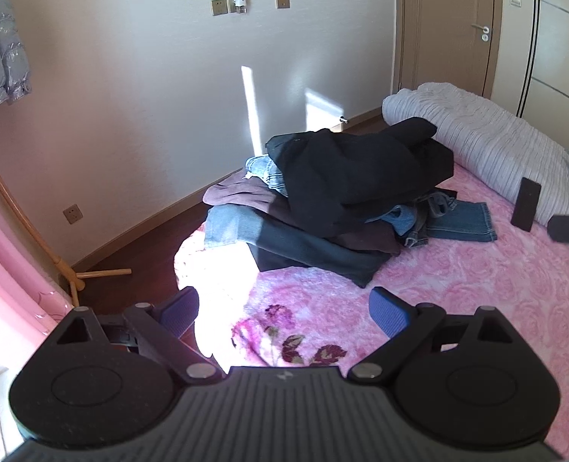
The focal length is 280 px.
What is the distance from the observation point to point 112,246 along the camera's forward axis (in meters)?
1.337

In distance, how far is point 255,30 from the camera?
1166mm

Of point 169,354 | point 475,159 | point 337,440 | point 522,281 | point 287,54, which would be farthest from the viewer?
point 287,54

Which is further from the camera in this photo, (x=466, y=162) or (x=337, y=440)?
(x=466, y=162)

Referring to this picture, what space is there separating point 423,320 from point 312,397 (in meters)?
0.053

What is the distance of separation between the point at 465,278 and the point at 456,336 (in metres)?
0.475

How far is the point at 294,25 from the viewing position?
1.266 metres

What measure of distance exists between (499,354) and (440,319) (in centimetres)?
2.8

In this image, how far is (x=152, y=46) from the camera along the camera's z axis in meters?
0.935

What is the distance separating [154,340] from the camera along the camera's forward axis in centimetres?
7.3

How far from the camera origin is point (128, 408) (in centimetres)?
4.4

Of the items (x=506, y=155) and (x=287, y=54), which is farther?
(x=287, y=54)

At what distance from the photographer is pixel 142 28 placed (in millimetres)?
857

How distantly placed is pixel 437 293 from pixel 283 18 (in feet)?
4.888

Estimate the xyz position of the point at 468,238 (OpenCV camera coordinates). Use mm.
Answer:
(396, 17, 519)

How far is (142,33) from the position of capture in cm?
87.3

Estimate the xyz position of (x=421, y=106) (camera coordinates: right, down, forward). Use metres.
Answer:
(0.426, -0.390, 0.752)

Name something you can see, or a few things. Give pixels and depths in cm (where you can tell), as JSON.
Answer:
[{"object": "silver puffer jacket", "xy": [5, 55]}, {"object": "pink floral bed", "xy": [460, 282], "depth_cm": 45.6}, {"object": "wooden rack", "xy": [69, 274]}]
